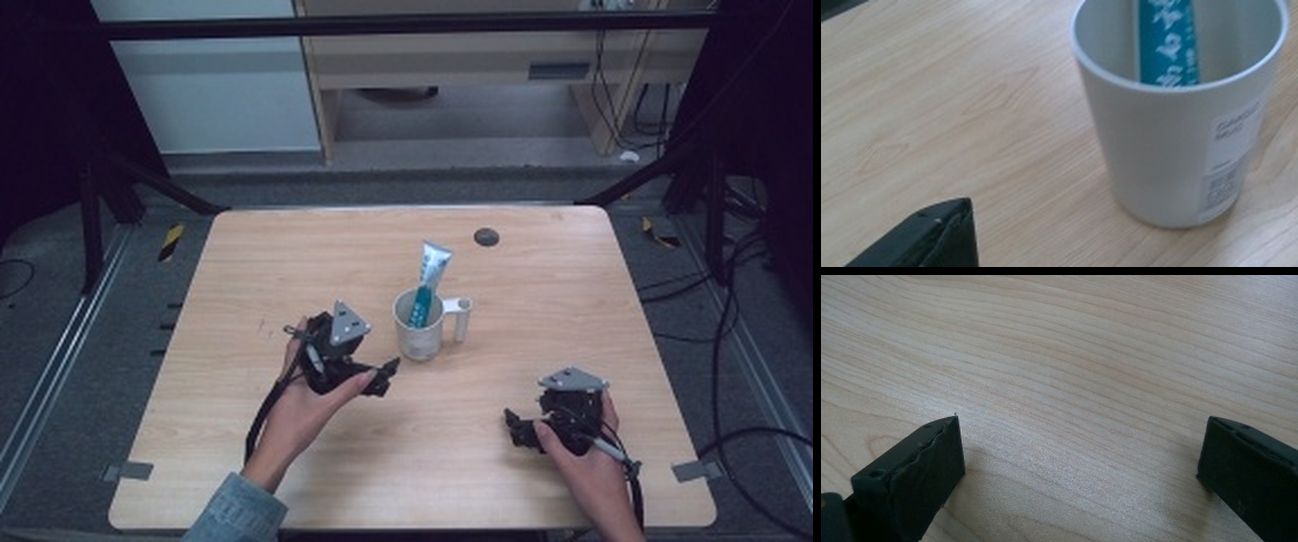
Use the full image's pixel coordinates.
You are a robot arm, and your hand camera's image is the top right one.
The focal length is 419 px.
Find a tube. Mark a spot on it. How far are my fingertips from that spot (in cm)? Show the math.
Where the fingertips would meet: at (1156, 217), depth ≈ 11.4 cm
Tube: at (1162, 21), depth ≈ 14.5 cm
Forward = object depth - fingertip depth = 14.5 - 11.4 = 3.1 cm
Right of the fingertips ≈ 0.5 cm
Down from the fingertips ≈ -6.6 cm
Distance = √(forward² + right² + down²) = √(3.1² + 0.5² + (-6.6)²) = 7.3 cm
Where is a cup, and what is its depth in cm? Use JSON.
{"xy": [1181, 104], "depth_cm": 13.0}
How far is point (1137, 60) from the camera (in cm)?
16.0
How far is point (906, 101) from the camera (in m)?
0.283
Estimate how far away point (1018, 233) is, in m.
0.217
